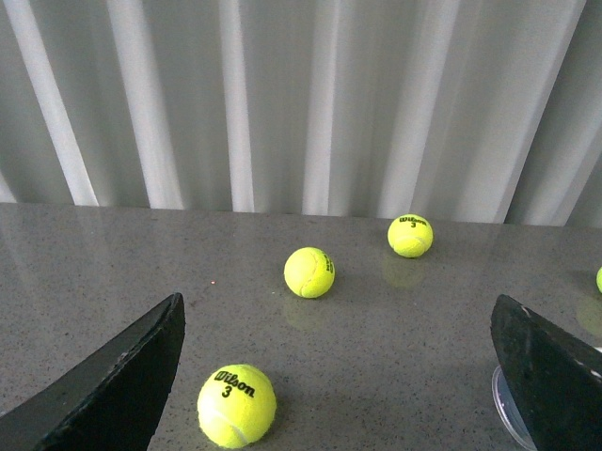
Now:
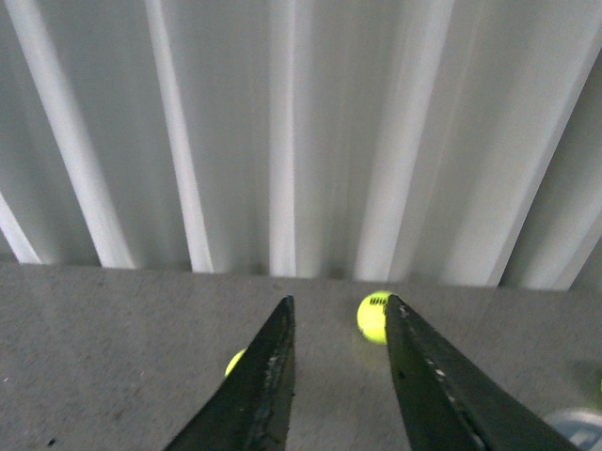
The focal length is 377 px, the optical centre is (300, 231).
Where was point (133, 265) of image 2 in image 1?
[182, 205]
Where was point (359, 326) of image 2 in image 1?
[390, 243]
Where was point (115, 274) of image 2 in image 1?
[166, 213]
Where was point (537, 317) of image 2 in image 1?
[539, 242]
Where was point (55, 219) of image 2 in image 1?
[112, 164]
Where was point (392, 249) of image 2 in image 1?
[413, 188]
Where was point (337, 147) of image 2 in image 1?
[368, 92]
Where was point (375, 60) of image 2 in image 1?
[404, 14]
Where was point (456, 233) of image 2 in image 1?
[468, 174]
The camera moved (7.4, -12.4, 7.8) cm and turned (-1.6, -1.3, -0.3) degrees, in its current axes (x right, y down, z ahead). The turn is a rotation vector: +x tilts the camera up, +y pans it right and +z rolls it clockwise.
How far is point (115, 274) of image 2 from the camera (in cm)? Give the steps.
In image 1: (166, 213)
Lens distortion: small
With the camera's turn undone = (166, 213) rotated by (1.6, 1.3, 0.3) degrees = (175, 202)
Parallax in y = 202 − 274 = -72 px
Pixels from centre = 202 − 231 = -29 px
Depth = (focal length × move down − pixels from centre × move ahead) ÷ parallax = (377 × (-12.4) − (-29) × 7.8) ÷ (-72) = (-4674.8 − (-226.2)) ÷ (-72) = -4448.6 ÷ (-72) = 61.8 cm
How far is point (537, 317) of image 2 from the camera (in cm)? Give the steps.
In image 1: (539, 242)
Lens distortion: small
With the camera's turn undone = (539, 242) rotated by (1.6, 1.3, 0.3) degrees = (551, 233)
Parallax in y = 233 − 317 = -84 px
Pixels from centre = 233 − 231 = 2 px
Depth = (focal length × move down − pixels from centre × move ahead) ÷ parallax = (377 × (-12.4) − 2 × 7.8) ÷ (-84) = (-4674.8 − 15.6) ÷ (-84) = -4690.4 ÷ (-84) = 55.8 cm
